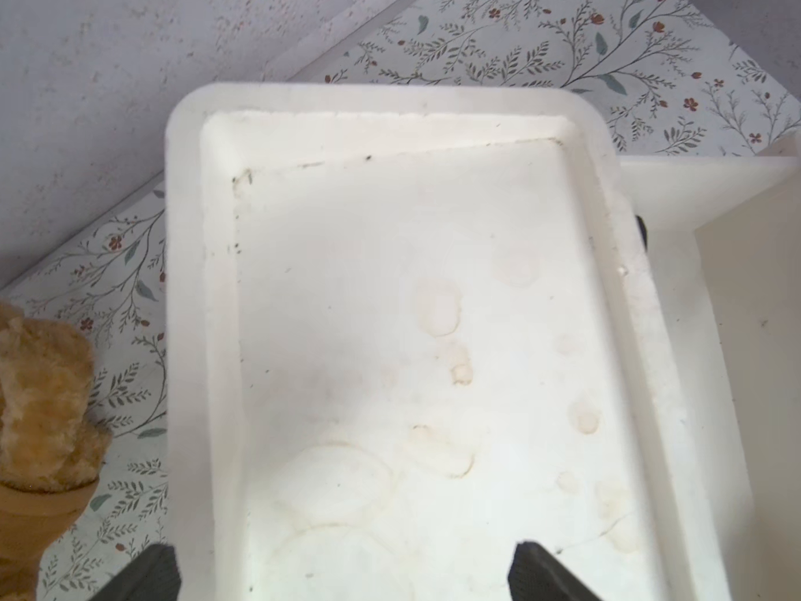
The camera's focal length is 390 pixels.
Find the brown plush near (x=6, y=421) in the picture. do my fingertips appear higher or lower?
Lower

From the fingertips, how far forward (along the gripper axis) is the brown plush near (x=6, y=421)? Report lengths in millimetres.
187 millimetres

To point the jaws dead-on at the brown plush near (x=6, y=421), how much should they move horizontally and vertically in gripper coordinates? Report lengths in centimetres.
Left 27.8 centimetres, down 10.3 centimetres

